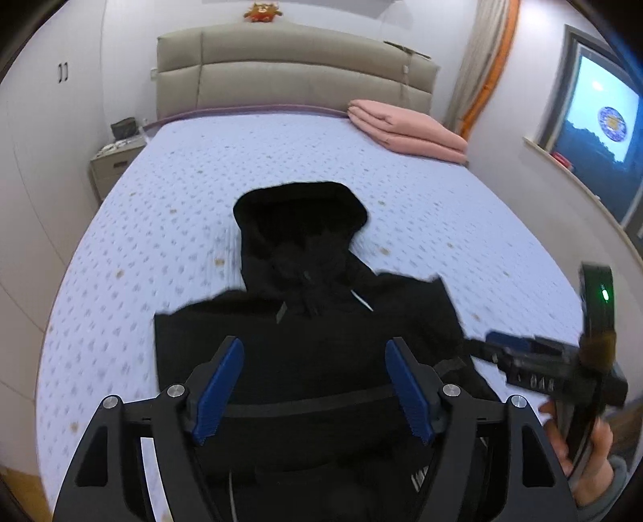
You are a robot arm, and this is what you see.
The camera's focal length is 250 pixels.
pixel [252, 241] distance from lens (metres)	0.423
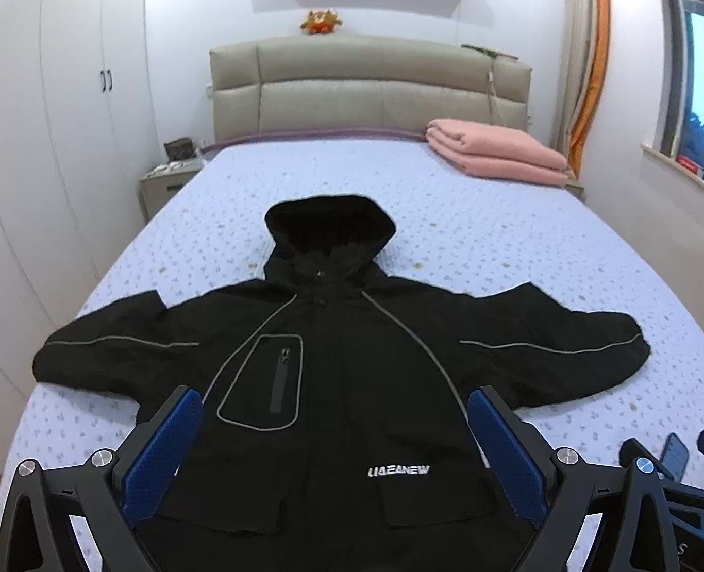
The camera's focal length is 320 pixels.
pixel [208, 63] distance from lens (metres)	1.456
